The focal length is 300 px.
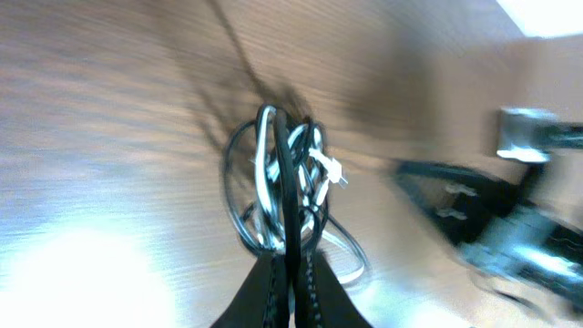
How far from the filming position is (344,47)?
1.078ft

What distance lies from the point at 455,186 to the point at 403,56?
23.2 cm

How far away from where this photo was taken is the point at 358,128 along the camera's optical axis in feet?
1.203

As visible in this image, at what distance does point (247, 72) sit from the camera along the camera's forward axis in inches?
10.08

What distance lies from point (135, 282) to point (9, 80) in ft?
0.507

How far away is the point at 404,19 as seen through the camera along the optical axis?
391mm

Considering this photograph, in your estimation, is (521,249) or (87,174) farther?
(521,249)

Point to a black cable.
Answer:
[287,197]

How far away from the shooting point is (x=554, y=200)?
0.729 metres

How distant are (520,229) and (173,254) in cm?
26.8

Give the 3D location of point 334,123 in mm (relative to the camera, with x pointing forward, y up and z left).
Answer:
(337, 46, -46)

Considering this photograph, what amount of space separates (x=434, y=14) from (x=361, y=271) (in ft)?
1.297

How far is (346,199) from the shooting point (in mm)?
373

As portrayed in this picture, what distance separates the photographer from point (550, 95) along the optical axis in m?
0.735

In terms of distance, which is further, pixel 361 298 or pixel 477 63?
pixel 477 63

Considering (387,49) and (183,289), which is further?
(387,49)

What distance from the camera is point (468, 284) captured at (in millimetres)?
762

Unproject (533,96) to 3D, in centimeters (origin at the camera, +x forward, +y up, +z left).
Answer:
(75.9, 17.7, -62.1)
